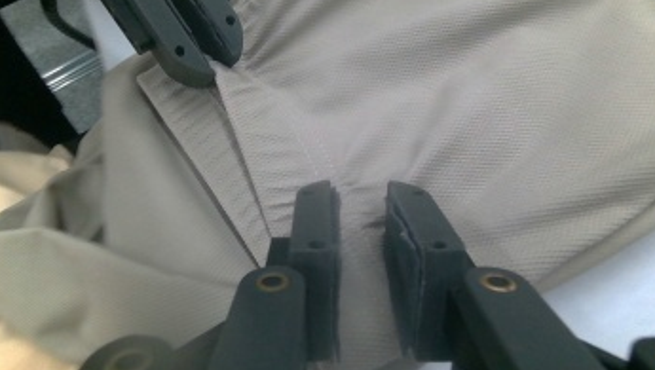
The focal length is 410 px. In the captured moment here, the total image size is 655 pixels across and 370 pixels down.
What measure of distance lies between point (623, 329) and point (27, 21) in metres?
1.822

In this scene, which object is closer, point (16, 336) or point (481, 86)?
point (481, 86)

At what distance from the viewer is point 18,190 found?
251mm

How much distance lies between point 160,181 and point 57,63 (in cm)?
148.6

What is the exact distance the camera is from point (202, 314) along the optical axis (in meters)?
0.100

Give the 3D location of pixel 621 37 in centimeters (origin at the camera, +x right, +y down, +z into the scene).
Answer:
(9.1, -4.6, 12.9)

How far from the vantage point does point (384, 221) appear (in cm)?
10.4

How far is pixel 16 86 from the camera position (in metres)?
0.377

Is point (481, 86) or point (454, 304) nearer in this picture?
point (454, 304)

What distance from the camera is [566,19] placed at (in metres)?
0.137

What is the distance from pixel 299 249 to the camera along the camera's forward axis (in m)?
0.073

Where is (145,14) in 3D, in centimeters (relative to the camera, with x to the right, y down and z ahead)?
(-5.4, -5.0, 12.1)

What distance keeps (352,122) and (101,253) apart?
0.274ft

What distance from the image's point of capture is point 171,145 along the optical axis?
139 millimetres

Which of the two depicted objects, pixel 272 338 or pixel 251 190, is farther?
pixel 251 190

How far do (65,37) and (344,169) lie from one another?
5.251 feet

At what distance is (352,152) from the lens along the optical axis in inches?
4.75

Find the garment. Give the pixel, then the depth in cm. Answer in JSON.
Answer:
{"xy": [536, 86], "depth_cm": 12.1}
